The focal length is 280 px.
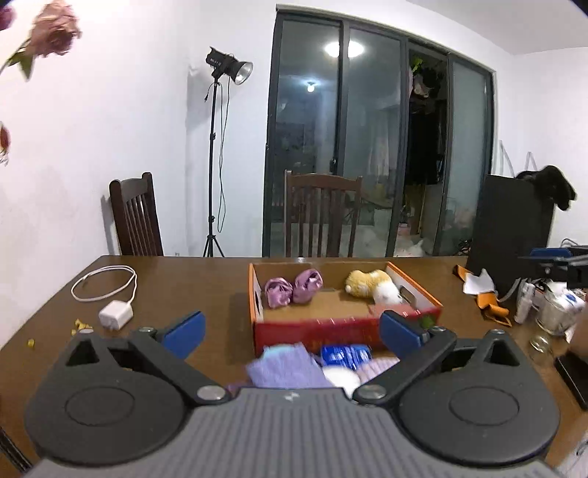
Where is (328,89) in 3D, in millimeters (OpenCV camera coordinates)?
(289, -1264, 1958)

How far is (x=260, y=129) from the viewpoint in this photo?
186.7 centimetres

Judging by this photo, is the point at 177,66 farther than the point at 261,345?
Yes

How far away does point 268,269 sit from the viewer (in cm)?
58.7

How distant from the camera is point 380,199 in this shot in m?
2.327

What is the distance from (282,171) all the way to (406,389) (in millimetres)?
2164

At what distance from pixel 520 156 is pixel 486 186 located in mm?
2590

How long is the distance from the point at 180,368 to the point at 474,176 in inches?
118.99

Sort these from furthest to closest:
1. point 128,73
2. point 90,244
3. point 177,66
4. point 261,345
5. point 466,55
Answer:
point 466,55, point 177,66, point 128,73, point 90,244, point 261,345

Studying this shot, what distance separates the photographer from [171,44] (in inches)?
43.39

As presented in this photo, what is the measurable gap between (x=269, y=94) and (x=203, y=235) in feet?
3.909

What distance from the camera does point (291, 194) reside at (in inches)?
54.34

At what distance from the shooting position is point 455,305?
0.564 meters

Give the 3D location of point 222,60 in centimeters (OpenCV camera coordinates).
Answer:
(-45.0, -119.2, 143.1)

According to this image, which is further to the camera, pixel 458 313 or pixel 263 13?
pixel 263 13

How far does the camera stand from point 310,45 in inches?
70.93

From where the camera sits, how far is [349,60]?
6.129ft

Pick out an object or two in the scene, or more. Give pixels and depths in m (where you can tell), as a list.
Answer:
- box (345, 327): 0.392 m
- white ball (341, 378): 0.317 m
- tripod (224, 70): 1.460 m
- lilac cloth (283, 363): 0.298 m
- white charger (115, 314): 0.407 m
- jar (554, 313)
